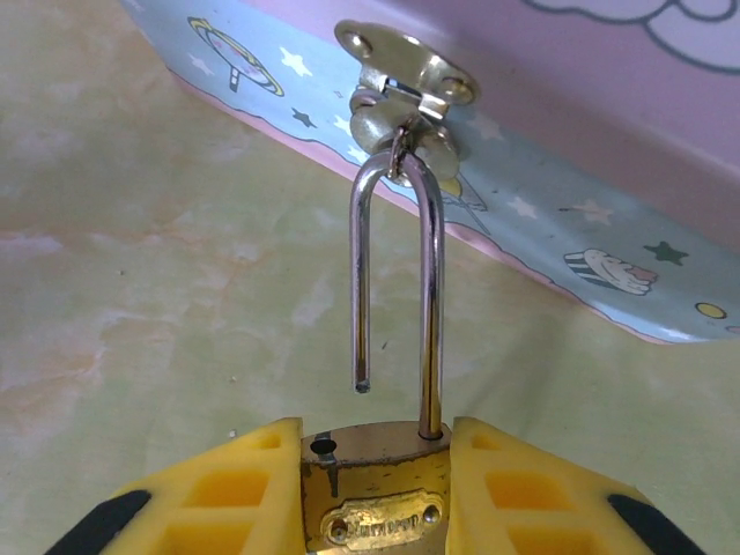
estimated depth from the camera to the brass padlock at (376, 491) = 7.5 centimeters
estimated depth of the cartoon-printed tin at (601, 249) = 8.0 centimeters
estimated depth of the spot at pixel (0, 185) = 13.2 centimeters
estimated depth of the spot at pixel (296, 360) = 12.0 centimeters
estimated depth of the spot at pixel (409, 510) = 7.6 centimeters
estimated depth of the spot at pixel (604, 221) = 7.0 centimeters
